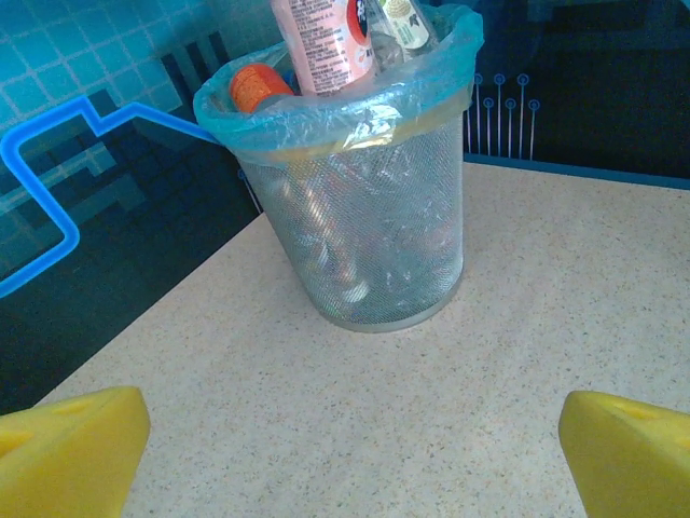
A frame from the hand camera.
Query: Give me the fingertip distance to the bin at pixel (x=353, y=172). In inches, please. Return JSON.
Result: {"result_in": 11.1}
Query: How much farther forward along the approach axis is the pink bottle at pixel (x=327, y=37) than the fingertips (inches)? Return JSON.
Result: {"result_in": 10.5}
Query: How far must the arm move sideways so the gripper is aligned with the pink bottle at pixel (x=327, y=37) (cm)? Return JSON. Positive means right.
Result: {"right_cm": -1.9}
